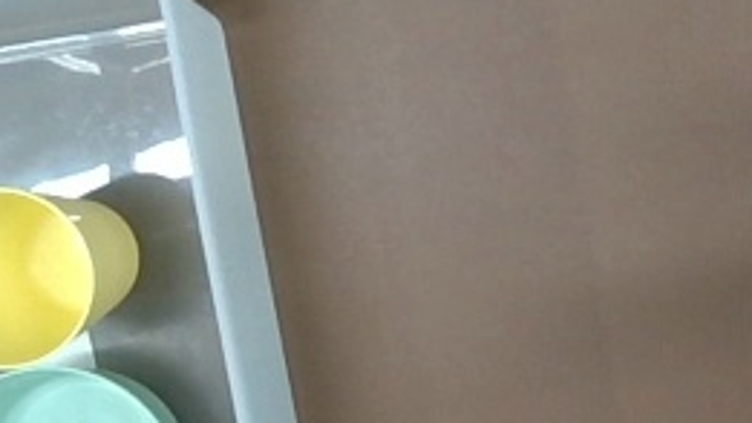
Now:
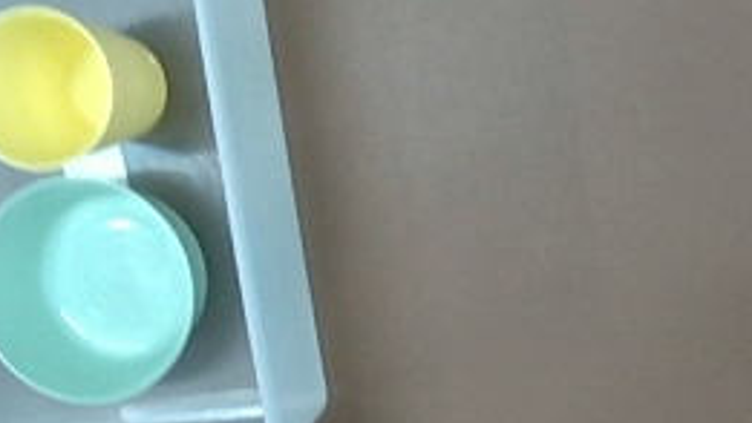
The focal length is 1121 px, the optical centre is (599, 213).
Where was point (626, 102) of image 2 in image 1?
[647, 251]
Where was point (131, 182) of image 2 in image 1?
[98, 362]
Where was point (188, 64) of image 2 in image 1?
[166, 232]
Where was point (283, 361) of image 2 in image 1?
out of view
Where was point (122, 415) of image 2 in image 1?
out of view
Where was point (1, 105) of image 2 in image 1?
out of view
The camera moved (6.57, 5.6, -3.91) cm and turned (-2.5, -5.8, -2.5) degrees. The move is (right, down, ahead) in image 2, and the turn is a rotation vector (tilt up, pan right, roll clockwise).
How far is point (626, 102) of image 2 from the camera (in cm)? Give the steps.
Match in image 1: (647, 251)
Lens distortion: small
Without the rotation = (647, 251) rotated by (2.5, 5.8, 2.5) degrees = (761, 207)
Disparity in x = 761 - 626 = 135 px
Pixels from centre = 761 - 599 = 162 px
Depth = (focal length · move right - pixels from centre · move ahead) / disparity = (1121 · 6.57 - 162 · (-3.91)) / 135 = (7364.97 - (-633.42)) / 135 = 7998.39 / 135 = 59.2 cm
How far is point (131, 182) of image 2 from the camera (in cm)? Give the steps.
Match in image 1: (98, 362)
Lens distortion: small
Without the rotation = (98, 362) rotated by (2.5, 5.8, 2.5) degrees = (226, 289)
Disparity in y = 289 - 182 = 107 px
Pixels from centre = 289 - 213 = 76 px
Depth = (focal length · move down - pixels from centre · move ahead) / disparity = (1121 · 5.6 - 76 · (-3.91)) / 107 = (6277.6 - (-297.16)) / 107 = 6574.76 / 107 = 61.4 cm
